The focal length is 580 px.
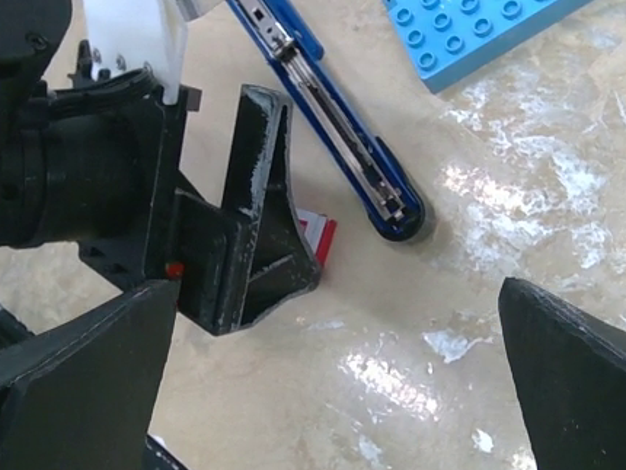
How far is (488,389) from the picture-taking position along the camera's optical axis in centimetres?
27.1

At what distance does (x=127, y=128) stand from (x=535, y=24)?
203 millimetres

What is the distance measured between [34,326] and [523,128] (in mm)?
376

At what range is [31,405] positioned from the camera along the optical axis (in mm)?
85

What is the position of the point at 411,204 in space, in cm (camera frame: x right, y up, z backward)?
(4.8, 1.5, -28.0)

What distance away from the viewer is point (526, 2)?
275 mm

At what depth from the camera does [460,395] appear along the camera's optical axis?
27.7cm

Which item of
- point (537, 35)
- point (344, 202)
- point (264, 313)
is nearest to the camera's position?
point (264, 313)

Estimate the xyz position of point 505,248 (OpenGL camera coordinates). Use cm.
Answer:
(9.5, -0.6, -27.8)

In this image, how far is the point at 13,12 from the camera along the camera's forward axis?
13.6 centimetres

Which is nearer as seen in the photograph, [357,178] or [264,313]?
[264,313]

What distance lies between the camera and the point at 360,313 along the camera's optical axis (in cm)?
31.1

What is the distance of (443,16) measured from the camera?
296 mm

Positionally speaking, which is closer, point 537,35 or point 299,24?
point 537,35

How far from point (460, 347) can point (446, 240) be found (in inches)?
2.13

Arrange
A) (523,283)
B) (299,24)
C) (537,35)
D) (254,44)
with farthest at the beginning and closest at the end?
(254,44)
(299,24)
(537,35)
(523,283)

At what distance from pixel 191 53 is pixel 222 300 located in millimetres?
246

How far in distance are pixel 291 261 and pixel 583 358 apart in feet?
0.620

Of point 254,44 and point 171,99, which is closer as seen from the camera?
point 171,99

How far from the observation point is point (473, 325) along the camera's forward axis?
279mm

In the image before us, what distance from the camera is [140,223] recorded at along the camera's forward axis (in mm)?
231

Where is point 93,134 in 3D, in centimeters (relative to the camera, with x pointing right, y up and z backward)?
(-8.2, 3.8, -21.7)

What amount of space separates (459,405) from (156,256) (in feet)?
0.521
